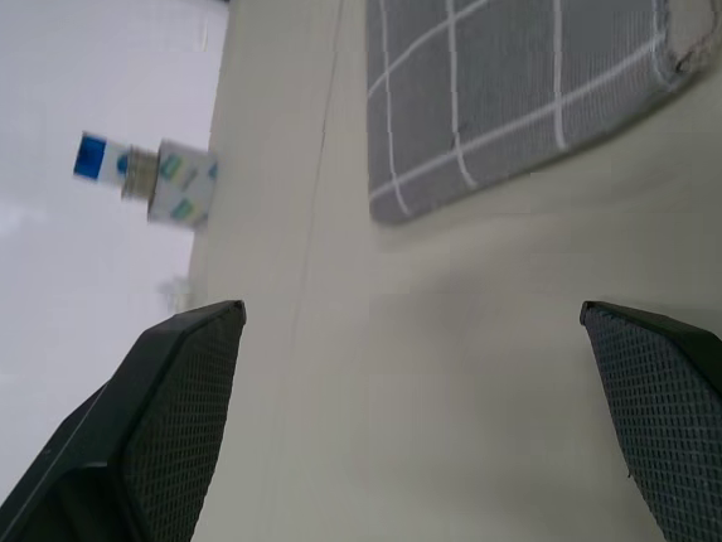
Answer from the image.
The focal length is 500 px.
1. Which has the larger distance to the camera, the point at column 597, row 177 or the point at column 510, row 77?
As for the point at column 597, row 177 and the point at column 510, row 77, the farther away is the point at column 510, row 77.
2. From this vantage point, how far off is the point at column 604, row 63? Roughly is fine.
The distance from the camera to the point at column 604, row 63 is 103 mm.
3. Measure how far the point at column 456, row 163 and the point at column 604, row 63 are from each other. Roughly is fine.
A string stretched from the point at column 456, row 163 to the point at column 604, row 63 would measure 52 mm.
4. Less than 220 mm between the lens and the point at column 481, row 332?
yes
5. The point at column 600, row 342 closer than the point at column 456, row 163?
yes
6. If I'm looking through this camera, how far away is the point at column 604, row 44? Roughly is fine.
The camera's distance to the point at column 604, row 44 comes out to 104 mm.
